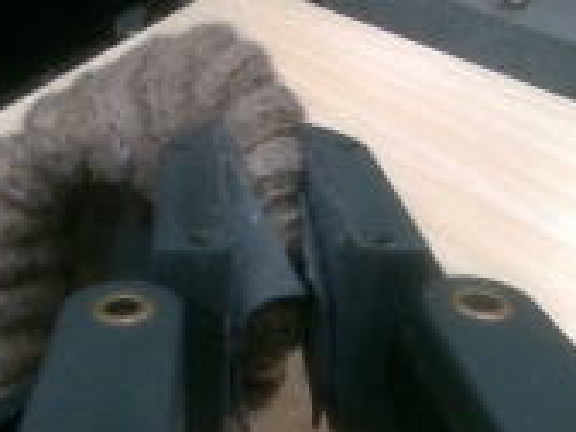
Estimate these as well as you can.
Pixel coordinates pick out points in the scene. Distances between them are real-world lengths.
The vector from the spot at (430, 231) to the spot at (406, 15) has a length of 137 cm.
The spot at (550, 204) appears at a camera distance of 43 cm.
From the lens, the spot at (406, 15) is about 170 cm away.
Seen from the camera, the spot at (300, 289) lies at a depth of 9 cm.
